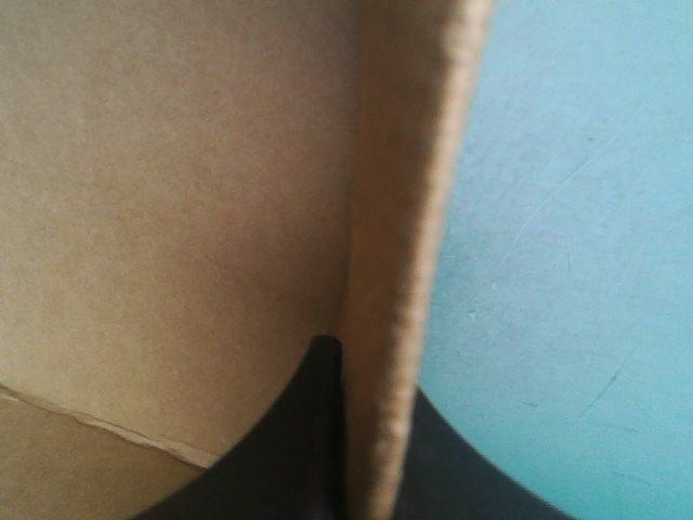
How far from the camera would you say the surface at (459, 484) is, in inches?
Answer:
2.6 inches.
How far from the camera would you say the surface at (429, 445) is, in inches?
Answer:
3.0 inches.
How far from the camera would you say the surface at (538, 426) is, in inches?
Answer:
9.5 inches.
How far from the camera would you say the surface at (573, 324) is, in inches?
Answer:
9.3 inches.
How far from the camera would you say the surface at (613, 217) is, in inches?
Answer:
9.2 inches.
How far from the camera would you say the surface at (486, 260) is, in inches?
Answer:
9.4 inches.
